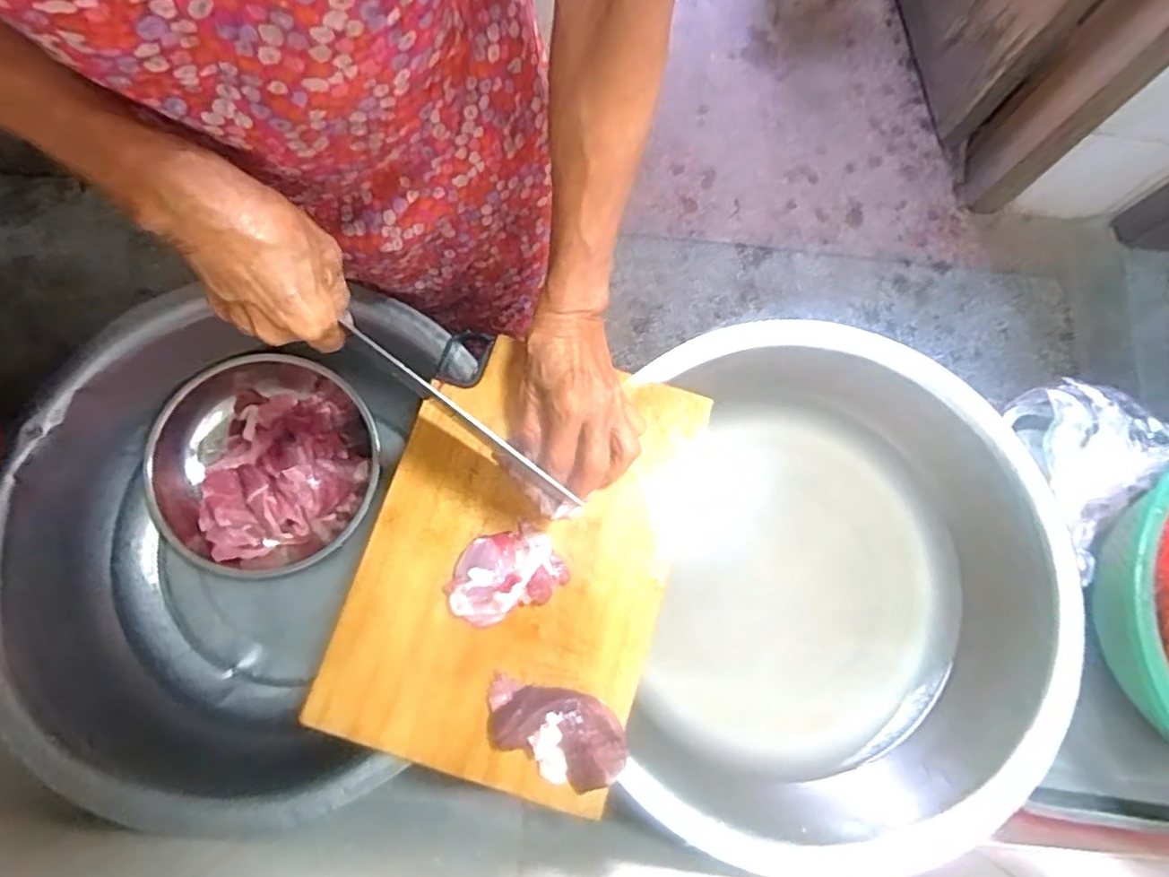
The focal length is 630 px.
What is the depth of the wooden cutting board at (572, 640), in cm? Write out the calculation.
Opposite edges: (624, 375), (505, 792)
Real size ≈ 33.0 cm
Size in the image = √((624 - 505)² + (792 - 375)²) = 434 px
Depth = focal length × real size / size in the image = 630 × 33.0 / 434 = 47.9 cm
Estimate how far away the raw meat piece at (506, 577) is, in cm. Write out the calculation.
Opposite edges: (448, 608), (562, 560)
Real size ≈ 9.2 cm
Size in the image = √((562 - 448)² + (608 - 560)²) = 124 px
Depth = focal length × real size / size in the image = 630 × 9.2 / 124 = 46.7 cm
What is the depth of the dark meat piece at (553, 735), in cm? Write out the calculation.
Opposite edges: (487, 703), (626, 759)
Real size ≈ 10.5 cm
Size in the image = √((626 - 487)² + (759 - 703)²) = 150 px
Depth = focal length × real size / size in the image = 630 × 10.5 / 150 = 44.1 cm
